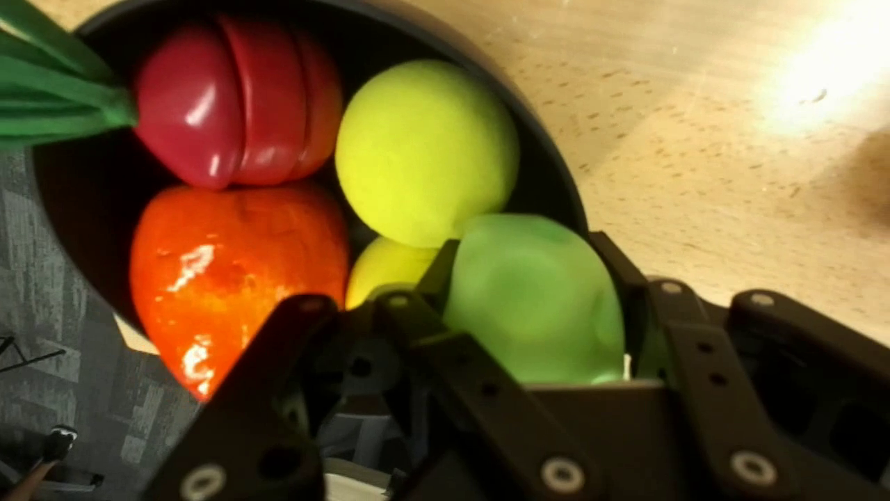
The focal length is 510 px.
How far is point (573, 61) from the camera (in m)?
0.160
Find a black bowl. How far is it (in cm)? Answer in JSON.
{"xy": [369, 32], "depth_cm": 16.4}
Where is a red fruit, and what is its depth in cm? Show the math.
Position in the image: (236, 249)
Endpoints: (143, 324), (329, 196)
Size in pixels = sqrt((329 - 143)^2 + (324 - 196)^2) = 226 px
True size ≈ 7.1 cm
Depth = focal length * true size / size in pixels = 510 * 7.1 / 226 = 16.0 cm
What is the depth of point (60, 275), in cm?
151.5
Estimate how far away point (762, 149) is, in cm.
16.7
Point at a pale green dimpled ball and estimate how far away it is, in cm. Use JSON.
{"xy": [427, 143], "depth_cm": 14.6}
